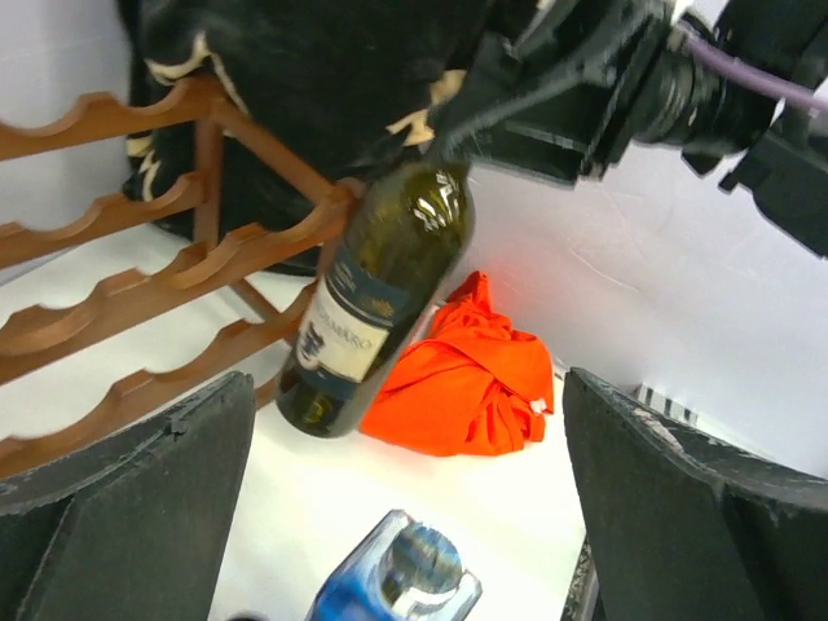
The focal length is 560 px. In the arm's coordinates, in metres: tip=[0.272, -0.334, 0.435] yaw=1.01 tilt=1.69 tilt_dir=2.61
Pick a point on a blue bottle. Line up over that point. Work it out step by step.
Blue bottle: at (399, 581)
Spot straight below the gripper: (320, 599)
Gap right in the picture ≈ 0.026 m
Gap up in the picture ≈ -0.006 m (measured parallel to the ground, though from here the point appears above the landing spot)
Picture right, in the arm's axes = (cos(yaw), sin(yaw)) = (cos(1.01), sin(1.01)) = (0.532, 0.847)
Picture up, in the arm's axes = (-sin(yaw), cos(yaw)) = (-0.847, 0.532)
Move = gap right × picture right + gap up × picture up = 0.026 × (0.532, 0.847) + (-0.006) × (-0.847, 0.532) = (0.019, 0.019) m
New position = tip + move = (0.272, -0.334) + (0.019, 0.019) = (0.291, -0.315) m
Length of the move = √(0.019² + 0.019²) = 0.027 m
Lined up already (within 0.02 m)? 0.027 ≥ 0.02, so no
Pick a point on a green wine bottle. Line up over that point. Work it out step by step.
Green wine bottle: at (410, 229)
Spot straight below the gripper: (320, 599)
Gap right in the picture ≈ 0.020 m
Gap up in the picture ≈ 0.173 m
Picture right, in the arm's axes = (cos(yaw), sin(yaw)) = (cos(1.01), sin(1.01)) = (0.532, 0.847)
Picture up, in the arm's axes = (-sin(yaw), cos(yaw)) = (-0.847, 0.532)
Move = gap right × picture right + gap up × picture up = 0.020 × (0.532, 0.847) + 0.173 × (-0.847, 0.532) = (-0.136, 0.109) m
New position = tip + move = (0.272, -0.334) + (-0.136, 0.109) = (0.136, -0.225) m
Length of the move = √((-0.136)² + 0.109²) = 0.174 m
Lined up already (within 0.02 m)? 0.174 ≥ 0.02, so no
